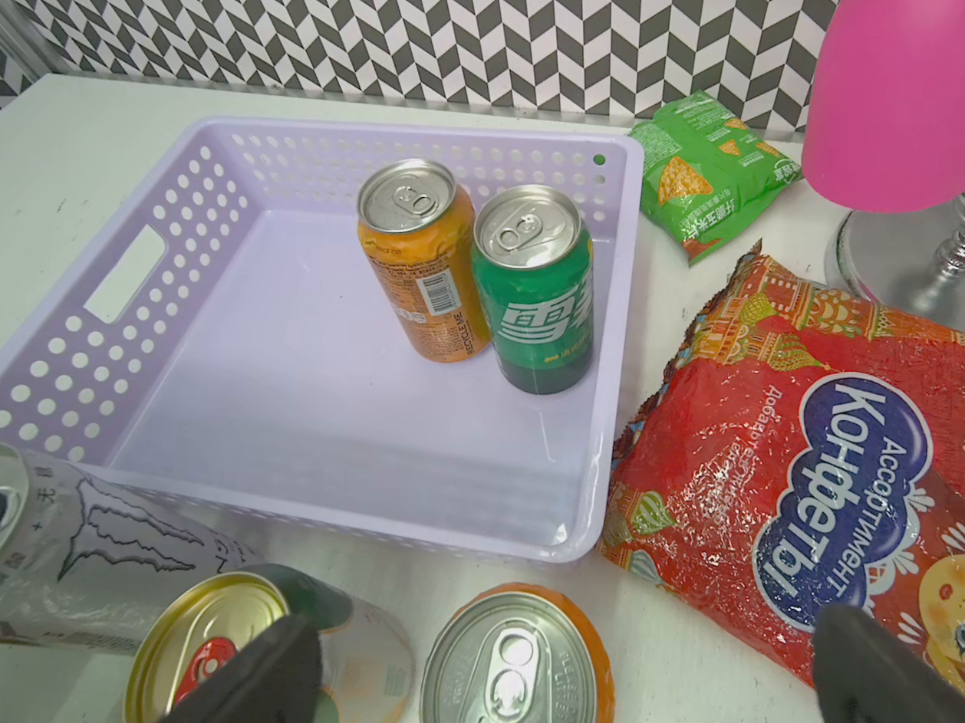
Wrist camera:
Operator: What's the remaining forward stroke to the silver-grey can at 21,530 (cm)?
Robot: 5.9 cm.
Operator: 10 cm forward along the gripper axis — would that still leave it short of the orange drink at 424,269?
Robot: yes
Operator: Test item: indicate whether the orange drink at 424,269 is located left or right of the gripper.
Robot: I'd say left.
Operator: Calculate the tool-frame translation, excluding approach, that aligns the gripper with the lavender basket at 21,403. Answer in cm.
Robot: It's 30.2 cm left and 7.8 cm down in the gripper's frame.
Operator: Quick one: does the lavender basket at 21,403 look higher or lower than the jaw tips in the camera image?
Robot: In the camera image, the lavender basket at 21,403 appears higher than the jaw tips.
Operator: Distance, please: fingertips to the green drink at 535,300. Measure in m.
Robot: 0.178 m.
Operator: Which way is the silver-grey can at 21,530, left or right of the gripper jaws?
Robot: Left, I think.
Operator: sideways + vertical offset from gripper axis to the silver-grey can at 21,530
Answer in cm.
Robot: To center the silver-grey can at 21,530 on the tool axis, the gripper moves 16.9 cm left and 3.9 cm down.
